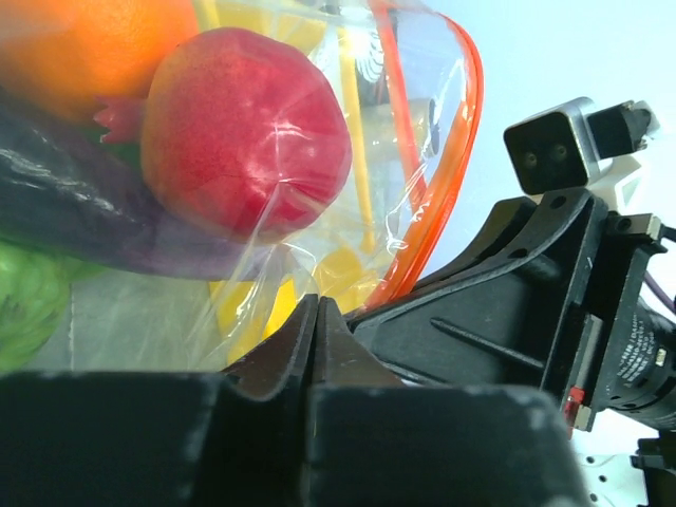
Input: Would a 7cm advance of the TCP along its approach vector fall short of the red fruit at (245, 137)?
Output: no
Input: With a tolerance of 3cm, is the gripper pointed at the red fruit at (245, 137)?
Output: no
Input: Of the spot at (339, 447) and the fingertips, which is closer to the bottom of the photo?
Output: the spot at (339, 447)
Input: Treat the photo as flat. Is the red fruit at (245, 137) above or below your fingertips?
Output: above
